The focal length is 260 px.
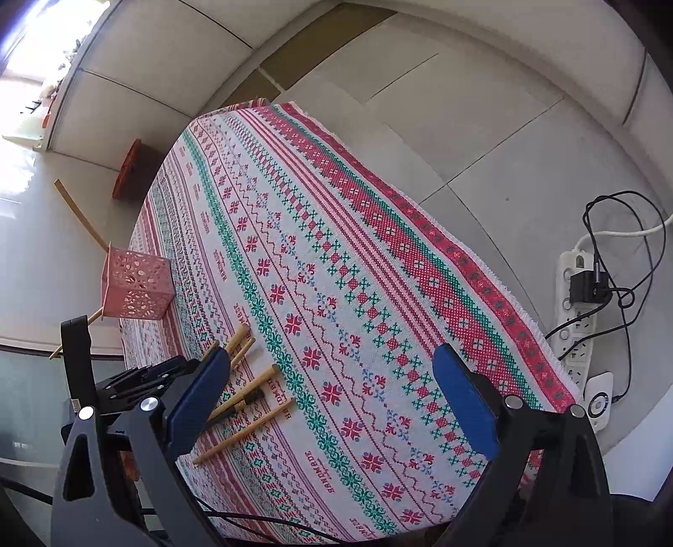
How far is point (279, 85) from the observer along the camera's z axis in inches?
27.99

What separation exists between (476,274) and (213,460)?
33.5 cm

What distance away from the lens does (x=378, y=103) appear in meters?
0.492

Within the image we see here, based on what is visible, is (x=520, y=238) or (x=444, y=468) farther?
(x=520, y=238)

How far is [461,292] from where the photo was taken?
0.140 metres

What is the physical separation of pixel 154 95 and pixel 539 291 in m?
1.337

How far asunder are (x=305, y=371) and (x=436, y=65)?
0.659 metres

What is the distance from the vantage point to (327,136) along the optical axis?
0.236m

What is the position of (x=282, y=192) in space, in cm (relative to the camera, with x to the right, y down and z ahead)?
(-4.6, -7.0, 21.4)

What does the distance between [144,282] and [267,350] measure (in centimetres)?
21.1

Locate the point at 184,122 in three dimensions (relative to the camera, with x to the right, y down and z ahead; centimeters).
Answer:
(-67.3, -68.0, 87.2)

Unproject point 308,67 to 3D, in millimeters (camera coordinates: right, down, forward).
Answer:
(-89, -675, 651)

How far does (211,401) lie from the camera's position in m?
0.082

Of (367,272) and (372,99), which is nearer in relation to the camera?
(367,272)

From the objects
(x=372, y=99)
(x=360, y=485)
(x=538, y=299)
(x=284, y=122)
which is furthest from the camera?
(x=372, y=99)

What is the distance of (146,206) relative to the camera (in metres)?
0.417

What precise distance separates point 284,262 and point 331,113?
0.529 metres

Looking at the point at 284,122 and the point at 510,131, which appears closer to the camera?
the point at 284,122

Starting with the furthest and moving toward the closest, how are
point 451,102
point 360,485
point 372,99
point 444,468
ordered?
point 372,99, point 451,102, point 360,485, point 444,468

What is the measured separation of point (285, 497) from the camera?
0.545 ft

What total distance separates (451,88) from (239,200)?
489mm

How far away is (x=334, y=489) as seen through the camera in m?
0.146

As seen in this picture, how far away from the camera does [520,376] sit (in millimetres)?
111
